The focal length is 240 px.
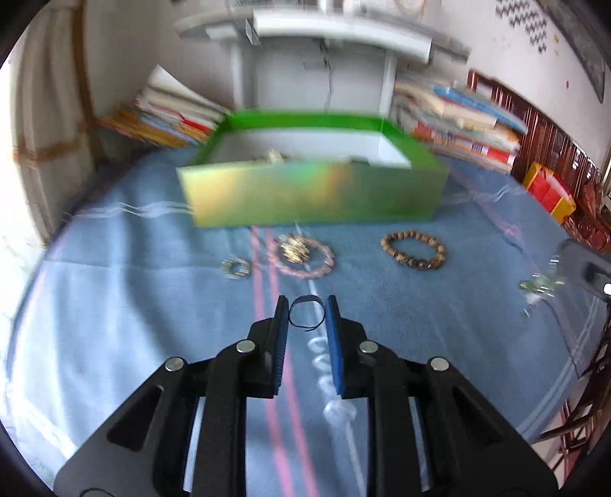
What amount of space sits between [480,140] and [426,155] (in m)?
0.289

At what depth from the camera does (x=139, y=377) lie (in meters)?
0.121

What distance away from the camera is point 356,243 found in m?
0.232

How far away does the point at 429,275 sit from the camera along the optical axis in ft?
0.672

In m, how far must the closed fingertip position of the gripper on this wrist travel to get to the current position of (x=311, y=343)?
0.048

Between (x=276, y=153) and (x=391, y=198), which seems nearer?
(x=391, y=198)

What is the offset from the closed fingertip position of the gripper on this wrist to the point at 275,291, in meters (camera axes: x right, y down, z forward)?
(-0.024, 0.006, 0.060)

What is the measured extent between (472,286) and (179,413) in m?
0.255

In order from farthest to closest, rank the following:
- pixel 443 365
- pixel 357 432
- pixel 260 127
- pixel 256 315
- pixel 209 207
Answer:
pixel 260 127, pixel 209 207, pixel 256 315, pixel 357 432, pixel 443 365

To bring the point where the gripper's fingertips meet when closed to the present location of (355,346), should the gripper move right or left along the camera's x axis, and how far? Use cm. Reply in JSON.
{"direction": "right", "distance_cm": 1.9}

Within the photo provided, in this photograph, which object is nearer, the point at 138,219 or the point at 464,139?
the point at 138,219

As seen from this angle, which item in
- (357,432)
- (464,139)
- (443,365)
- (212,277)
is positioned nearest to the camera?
(443,365)

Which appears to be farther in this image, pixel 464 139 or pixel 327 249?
pixel 464 139

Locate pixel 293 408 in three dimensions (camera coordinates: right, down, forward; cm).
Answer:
(-0.8, 10.7, 12.4)

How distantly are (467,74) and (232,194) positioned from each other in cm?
79.7

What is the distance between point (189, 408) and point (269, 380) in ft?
0.092

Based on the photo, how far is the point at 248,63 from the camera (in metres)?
0.397

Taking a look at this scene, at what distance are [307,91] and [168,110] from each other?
336 mm

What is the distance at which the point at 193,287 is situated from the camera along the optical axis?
187 millimetres

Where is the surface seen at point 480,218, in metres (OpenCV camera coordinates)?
(0.260, -0.037, 0.277)

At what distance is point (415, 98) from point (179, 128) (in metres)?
0.487

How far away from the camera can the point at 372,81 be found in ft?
1.589

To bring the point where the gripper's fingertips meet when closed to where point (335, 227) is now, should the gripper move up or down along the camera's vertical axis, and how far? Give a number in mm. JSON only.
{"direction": "up", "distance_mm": 51}

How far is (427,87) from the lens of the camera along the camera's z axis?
1.075 feet

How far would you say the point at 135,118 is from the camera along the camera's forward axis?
0.333 meters

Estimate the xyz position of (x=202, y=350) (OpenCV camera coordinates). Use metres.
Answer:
(-0.076, 0.079, 0.148)

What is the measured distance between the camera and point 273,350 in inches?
3.04
